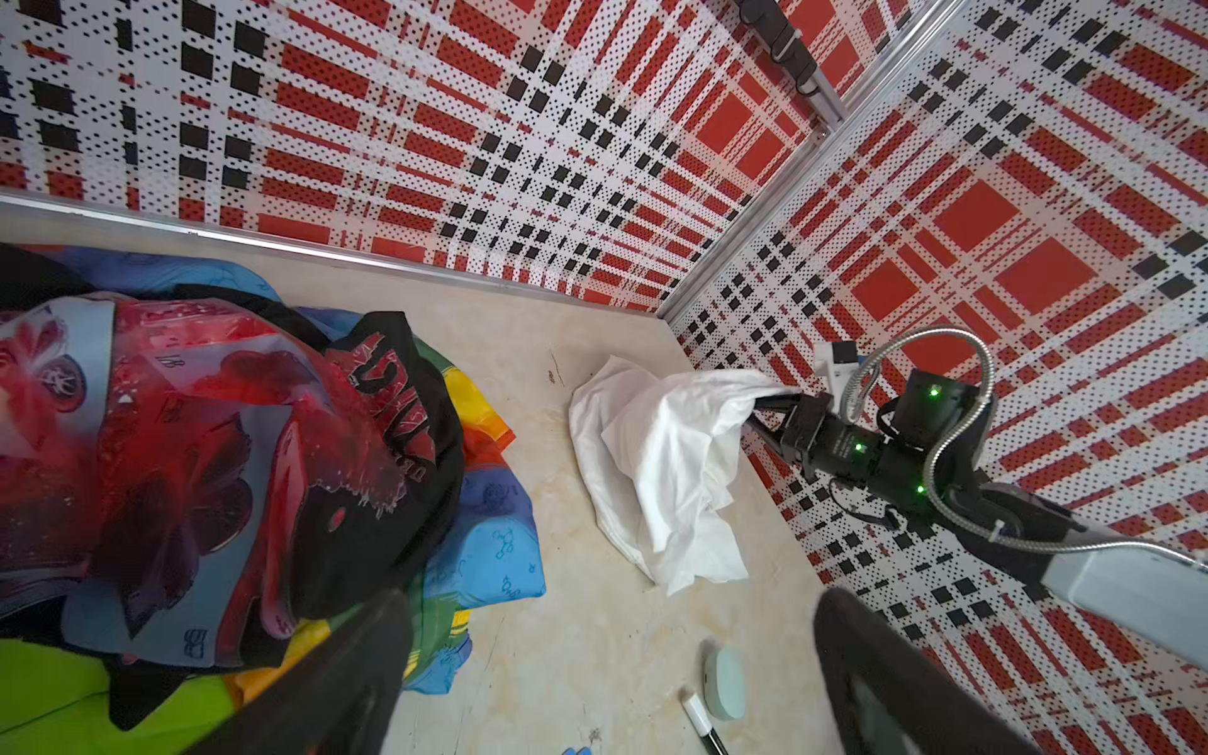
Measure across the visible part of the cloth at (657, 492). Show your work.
Actual size ~ 21.8 cm
Opposite edges: (639, 567), (688, 373)
Size in pixels = sqrt((688 - 639)**2 + (567 - 373)**2) = 200 px
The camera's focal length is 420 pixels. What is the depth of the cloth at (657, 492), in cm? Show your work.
Distance = focal length * actual size / size in pixels = 420 * 21.8 / 200 = 45.8 cm
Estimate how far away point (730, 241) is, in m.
0.85
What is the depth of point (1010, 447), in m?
0.58
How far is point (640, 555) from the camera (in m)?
0.49
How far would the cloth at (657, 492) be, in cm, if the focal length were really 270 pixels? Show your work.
Distance = focal length * actual size / size in pixels = 270 * 21.8 / 200 = 29.4 cm
